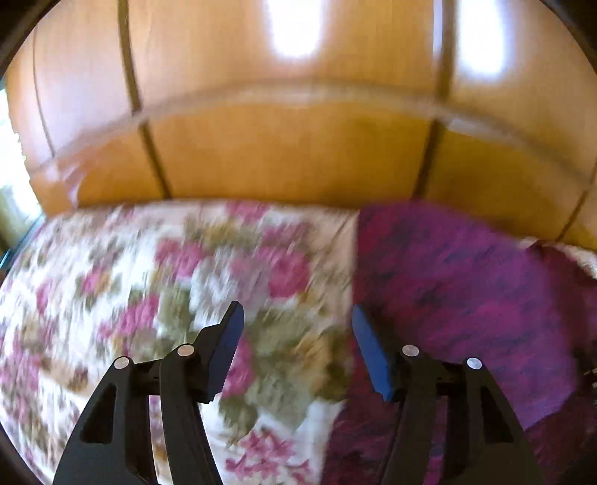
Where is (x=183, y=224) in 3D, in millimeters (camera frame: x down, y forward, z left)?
(-36, 270, 145)

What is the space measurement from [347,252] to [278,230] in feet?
0.27

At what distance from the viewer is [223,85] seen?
0.22 meters

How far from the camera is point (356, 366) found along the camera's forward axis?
0.507 ft

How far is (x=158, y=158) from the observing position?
0.995ft

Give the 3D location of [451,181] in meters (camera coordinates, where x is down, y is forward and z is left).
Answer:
(-0.101, 0.263, -0.219)

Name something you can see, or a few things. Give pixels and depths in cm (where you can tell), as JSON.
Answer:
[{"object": "floral bedspread", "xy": [168, 299], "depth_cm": 19.7}, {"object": "garment", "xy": [466, 299]}]

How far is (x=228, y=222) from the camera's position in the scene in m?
0.27

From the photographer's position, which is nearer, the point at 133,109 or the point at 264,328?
the point at 264,328

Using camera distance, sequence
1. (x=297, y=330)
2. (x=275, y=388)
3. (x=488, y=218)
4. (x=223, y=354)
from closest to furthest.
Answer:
(x=223, y=354) → (x=275, y=388) → (x=297, y=330) → (x=488, y=218)

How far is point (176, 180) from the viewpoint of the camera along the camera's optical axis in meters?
0.33

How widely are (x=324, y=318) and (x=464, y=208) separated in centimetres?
29.1

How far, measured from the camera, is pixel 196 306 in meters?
0.19

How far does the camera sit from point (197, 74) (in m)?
0.20

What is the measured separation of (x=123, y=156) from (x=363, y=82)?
15.69 inches

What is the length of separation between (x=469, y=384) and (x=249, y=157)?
0.32m

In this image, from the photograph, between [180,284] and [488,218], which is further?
[488,218]

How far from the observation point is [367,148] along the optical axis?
10.21 inches
